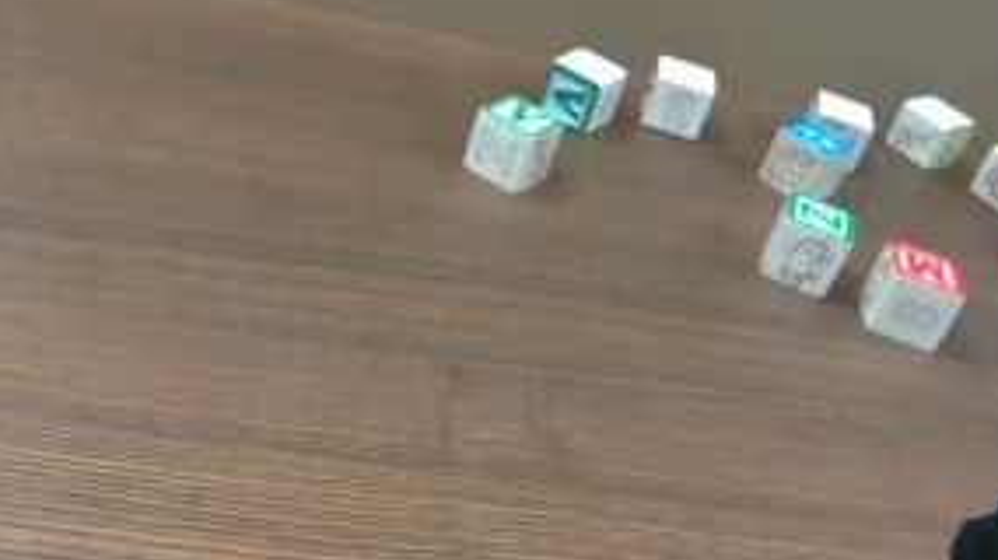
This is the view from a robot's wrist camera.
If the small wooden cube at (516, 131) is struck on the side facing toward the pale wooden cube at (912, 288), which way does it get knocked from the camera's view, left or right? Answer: left
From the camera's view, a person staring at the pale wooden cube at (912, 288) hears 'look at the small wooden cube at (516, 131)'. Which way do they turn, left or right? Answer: left
